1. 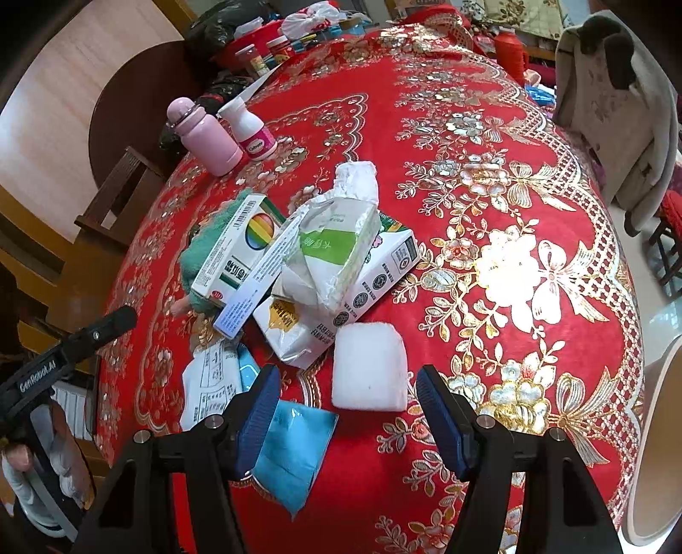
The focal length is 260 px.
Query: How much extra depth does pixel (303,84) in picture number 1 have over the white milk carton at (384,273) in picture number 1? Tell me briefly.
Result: 32.5 centimeters more distance.
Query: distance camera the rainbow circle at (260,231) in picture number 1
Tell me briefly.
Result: Approximately 21.8 centimeters.
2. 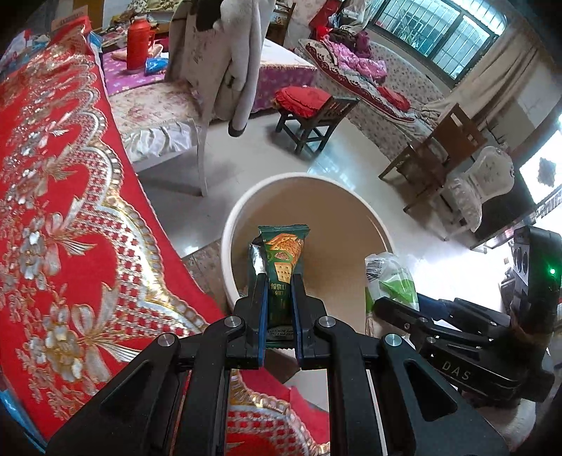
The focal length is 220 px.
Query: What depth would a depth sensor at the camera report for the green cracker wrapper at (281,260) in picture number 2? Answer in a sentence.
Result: It's roughly 12.3 centimeters from the lens.
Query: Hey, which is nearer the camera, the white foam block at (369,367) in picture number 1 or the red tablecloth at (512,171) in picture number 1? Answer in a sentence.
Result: That would be the white foam block.
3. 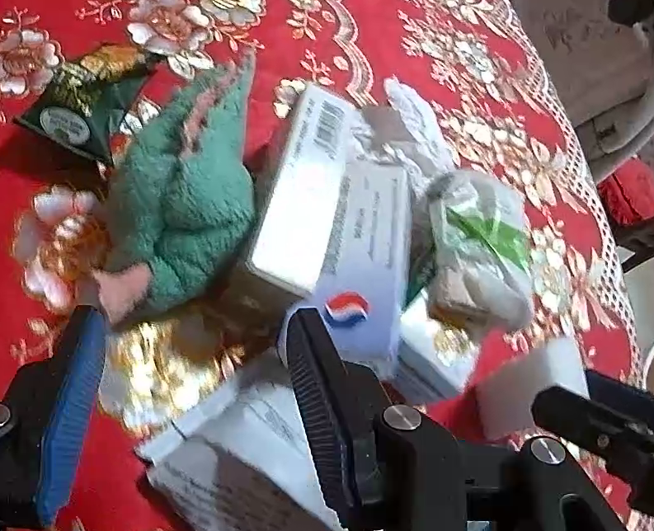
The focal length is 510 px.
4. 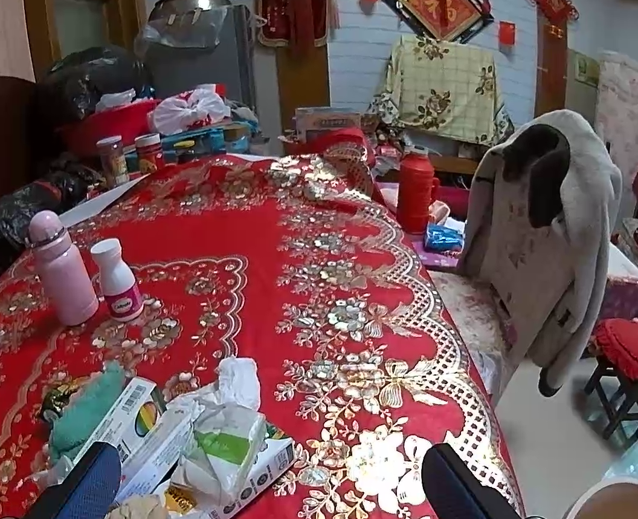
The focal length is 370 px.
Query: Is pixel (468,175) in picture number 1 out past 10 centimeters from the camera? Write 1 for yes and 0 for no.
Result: 1
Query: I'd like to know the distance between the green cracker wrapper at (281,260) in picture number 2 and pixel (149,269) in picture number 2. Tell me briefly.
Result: Looks like 11.1 centimeters.
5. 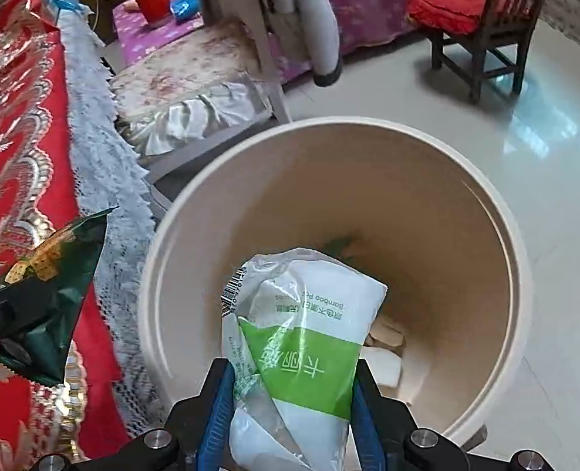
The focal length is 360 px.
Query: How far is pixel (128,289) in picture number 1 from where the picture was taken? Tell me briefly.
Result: 38.0 centimeters from the camera.
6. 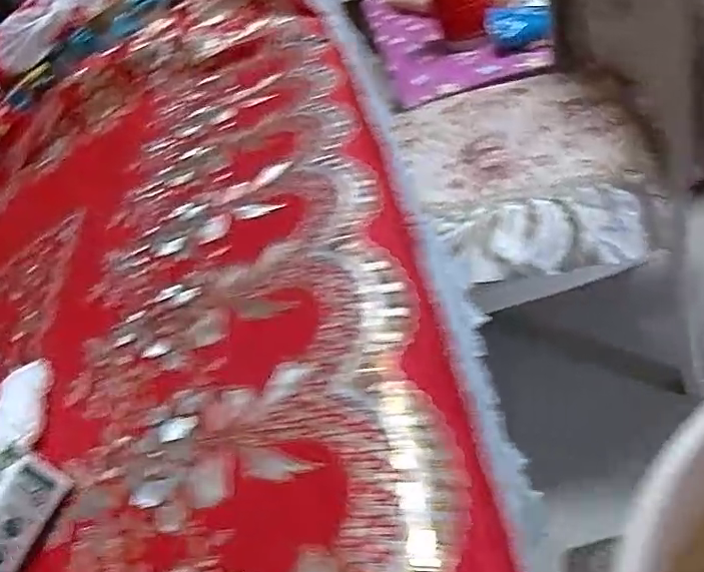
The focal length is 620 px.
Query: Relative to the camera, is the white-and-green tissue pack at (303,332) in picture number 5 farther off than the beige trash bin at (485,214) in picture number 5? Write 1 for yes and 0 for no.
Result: 0
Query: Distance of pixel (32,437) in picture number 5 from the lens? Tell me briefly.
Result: Close to 15.9 centimeters.
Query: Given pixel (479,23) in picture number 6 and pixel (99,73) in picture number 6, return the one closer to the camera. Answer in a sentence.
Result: That would be pixel (99,73) in picture number 6.
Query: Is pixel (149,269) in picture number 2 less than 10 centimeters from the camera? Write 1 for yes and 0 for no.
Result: 0
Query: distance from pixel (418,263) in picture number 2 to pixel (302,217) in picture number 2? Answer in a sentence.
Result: I get 139.9 centimeters.
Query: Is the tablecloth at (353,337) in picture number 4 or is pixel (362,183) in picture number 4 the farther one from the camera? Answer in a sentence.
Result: Pixel (362,183) in picture number 4 is deeper.
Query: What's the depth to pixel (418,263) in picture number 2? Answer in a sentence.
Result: I'd estimate 134.6 centimeters.
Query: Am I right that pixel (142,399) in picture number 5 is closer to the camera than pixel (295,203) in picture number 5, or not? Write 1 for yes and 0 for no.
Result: 1
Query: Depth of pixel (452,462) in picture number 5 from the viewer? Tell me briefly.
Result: Close to 6.1 centimeters.
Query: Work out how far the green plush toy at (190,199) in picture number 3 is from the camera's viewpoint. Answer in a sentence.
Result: It's 17.5 centimeters away.
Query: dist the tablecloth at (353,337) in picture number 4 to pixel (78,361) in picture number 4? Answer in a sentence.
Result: They're about 34.2 centimeters apart.
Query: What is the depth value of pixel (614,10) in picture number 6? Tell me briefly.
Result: Roughly 75.7 centimeters.
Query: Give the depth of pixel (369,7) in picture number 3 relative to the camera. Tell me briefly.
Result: About 38.1 centimeters from the camera.
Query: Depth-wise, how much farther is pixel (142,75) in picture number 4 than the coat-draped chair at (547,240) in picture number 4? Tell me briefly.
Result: Estimated 62.8 centimeters.
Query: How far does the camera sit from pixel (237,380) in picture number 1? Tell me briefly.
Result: Around 16.5 centimeters.
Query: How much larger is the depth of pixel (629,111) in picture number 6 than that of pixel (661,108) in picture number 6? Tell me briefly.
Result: About 11.3 centimeters further away.
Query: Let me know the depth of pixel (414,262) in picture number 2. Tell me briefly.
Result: Roughly 133.7 centimeters.
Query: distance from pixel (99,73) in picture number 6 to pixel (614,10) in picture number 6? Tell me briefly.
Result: ~70.6 centimeters
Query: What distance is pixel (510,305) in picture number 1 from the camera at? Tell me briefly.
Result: Somewhere near 15.4 centimeters.
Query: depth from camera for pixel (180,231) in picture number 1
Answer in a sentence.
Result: It's about 36.1 centimeters away.
